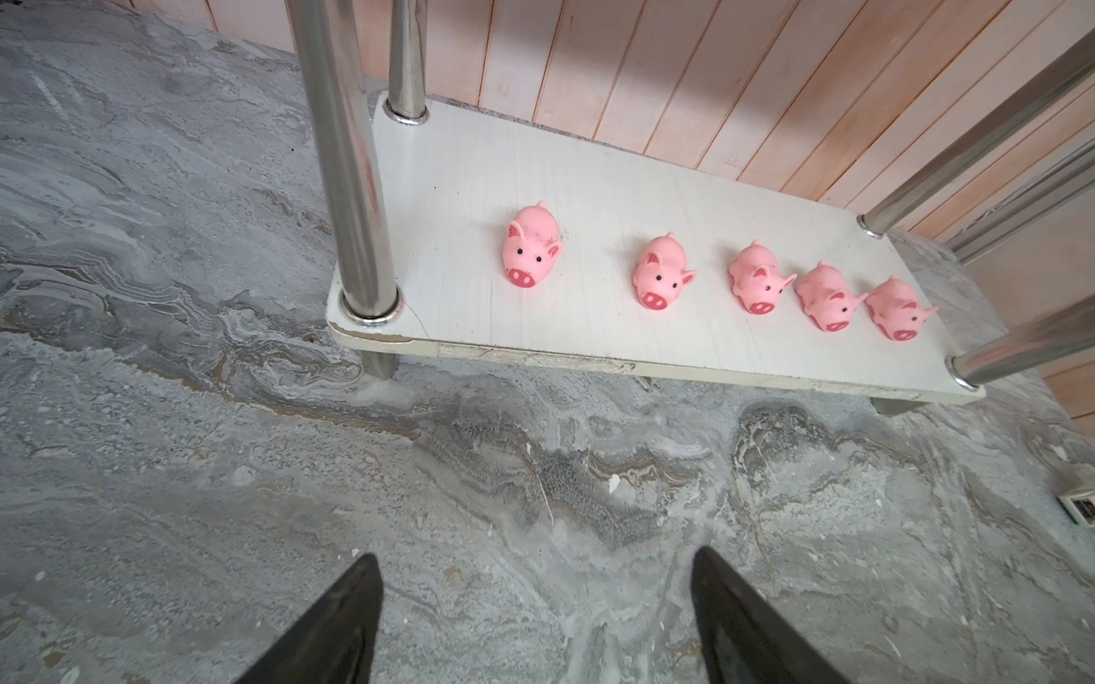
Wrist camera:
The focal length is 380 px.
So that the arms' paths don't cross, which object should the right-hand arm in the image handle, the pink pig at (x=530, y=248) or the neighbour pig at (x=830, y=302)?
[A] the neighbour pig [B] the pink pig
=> [A]
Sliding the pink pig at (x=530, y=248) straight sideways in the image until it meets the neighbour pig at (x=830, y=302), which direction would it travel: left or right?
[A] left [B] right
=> [B]
